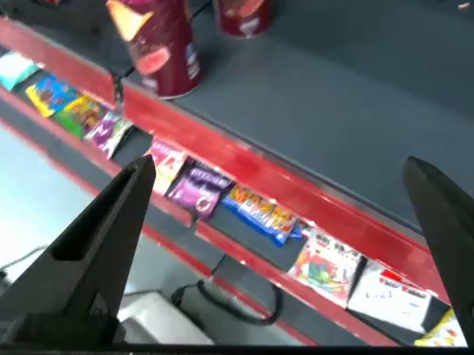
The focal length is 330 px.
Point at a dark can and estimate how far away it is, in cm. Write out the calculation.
Pixel: (237, 26)
Opposite edges: (216, 19), (271, 19)
Size in pixels = 271 − 216 = 55 px
Physical size ≈ 6.3 cm
Depth = focal length × physical size ÷ size in pixels = 330 × 6.3 ÷ 55 = 37.8 cm
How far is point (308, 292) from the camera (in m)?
0.642
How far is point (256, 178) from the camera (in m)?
0.314
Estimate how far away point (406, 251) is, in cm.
26.3
